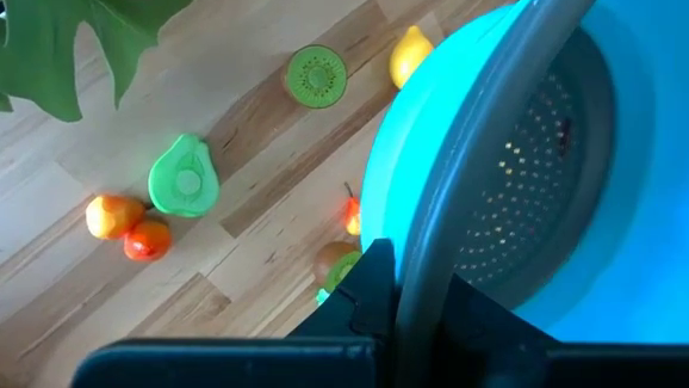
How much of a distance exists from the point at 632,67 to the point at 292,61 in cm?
21.6

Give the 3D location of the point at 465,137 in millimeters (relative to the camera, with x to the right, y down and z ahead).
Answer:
(20, -9, 62)

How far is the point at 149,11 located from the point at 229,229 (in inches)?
8.31

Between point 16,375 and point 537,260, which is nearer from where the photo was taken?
point 537,260

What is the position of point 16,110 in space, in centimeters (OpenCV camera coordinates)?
(-20.9, -5.3, 24.9)

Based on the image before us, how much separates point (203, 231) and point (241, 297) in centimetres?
7.4

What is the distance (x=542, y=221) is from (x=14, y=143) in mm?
314

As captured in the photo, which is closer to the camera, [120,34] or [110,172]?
[120,34]

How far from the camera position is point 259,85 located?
313 mm

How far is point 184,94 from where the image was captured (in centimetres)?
29.0

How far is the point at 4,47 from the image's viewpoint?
10.1cm

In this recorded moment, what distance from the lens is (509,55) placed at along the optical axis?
0.199 ft

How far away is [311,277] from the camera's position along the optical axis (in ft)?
1.247

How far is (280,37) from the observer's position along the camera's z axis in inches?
12.28

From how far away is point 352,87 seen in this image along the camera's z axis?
0.350m

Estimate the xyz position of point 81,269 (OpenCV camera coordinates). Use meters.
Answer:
(-0.194, 0.055, 0.287)

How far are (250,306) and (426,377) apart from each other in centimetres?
31.3

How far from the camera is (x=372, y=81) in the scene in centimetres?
35.9

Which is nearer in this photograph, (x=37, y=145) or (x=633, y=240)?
(x=633, y=240)

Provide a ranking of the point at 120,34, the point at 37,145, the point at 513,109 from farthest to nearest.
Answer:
the point at 37,145 → the point at 120,34 → the point at 513,109

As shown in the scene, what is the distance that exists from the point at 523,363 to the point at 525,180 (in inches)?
4.96

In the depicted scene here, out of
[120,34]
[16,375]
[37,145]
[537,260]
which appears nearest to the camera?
[120,34]

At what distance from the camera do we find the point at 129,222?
0.272 meters
